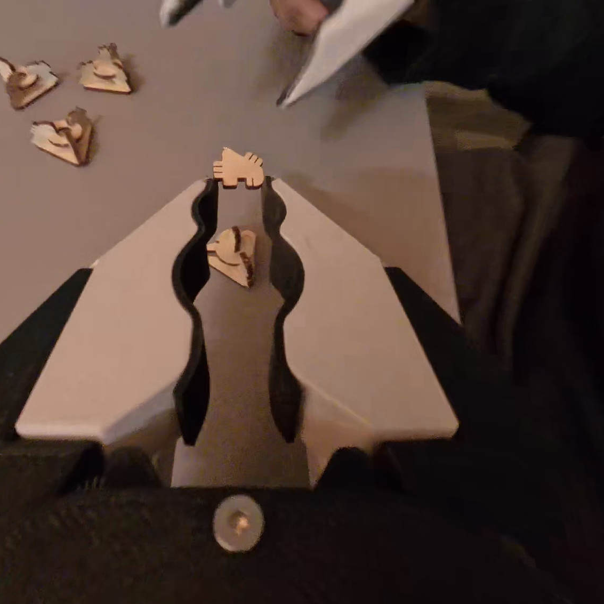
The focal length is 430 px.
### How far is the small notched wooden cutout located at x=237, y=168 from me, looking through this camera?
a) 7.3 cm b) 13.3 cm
b

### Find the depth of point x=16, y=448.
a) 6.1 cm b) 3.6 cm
a

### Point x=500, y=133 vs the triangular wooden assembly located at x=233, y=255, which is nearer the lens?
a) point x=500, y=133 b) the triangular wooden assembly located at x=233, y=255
b

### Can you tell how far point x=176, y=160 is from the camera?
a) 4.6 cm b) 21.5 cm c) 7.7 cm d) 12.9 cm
b

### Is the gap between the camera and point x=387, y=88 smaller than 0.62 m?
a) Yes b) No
a

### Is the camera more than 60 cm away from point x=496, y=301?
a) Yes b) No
b

